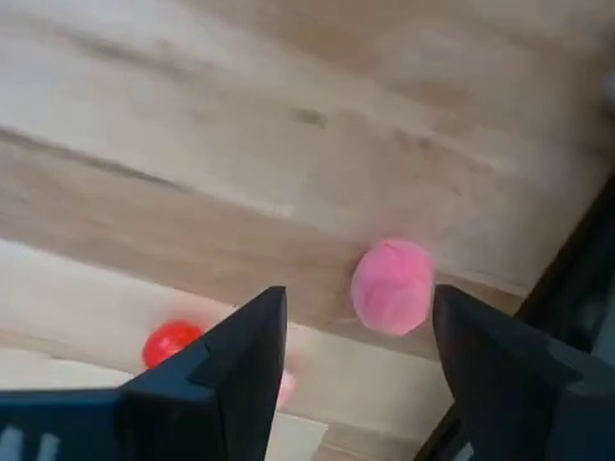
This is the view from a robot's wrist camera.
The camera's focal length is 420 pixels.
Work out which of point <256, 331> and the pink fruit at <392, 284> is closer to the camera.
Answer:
point <256, 331>
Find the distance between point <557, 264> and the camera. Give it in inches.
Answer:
6.2 inches
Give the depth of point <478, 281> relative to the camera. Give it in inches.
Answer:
6.5 inches
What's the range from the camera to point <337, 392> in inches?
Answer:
7.7 inches
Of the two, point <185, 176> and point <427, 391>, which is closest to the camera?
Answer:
point <185, 176>
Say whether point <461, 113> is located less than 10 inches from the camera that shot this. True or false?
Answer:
true
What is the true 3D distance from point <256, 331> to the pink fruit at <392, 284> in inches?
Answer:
3.4 inches
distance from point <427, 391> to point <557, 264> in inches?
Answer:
3.3 inches
